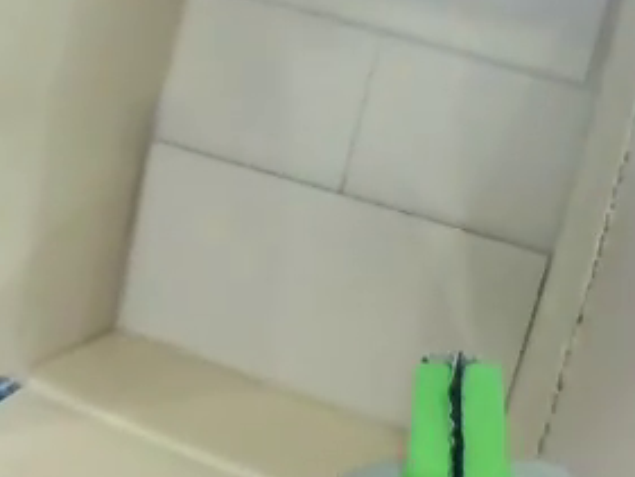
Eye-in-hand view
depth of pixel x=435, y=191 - 43.7 cm
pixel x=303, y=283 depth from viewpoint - 46.6 cm
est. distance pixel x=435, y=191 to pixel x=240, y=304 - 13.3 cm
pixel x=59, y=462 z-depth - 36.5 cm
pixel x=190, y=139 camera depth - 47.8 cm
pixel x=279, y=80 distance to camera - 45.6 cm
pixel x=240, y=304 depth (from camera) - 48.1 cm
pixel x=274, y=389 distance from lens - 48.0 cm
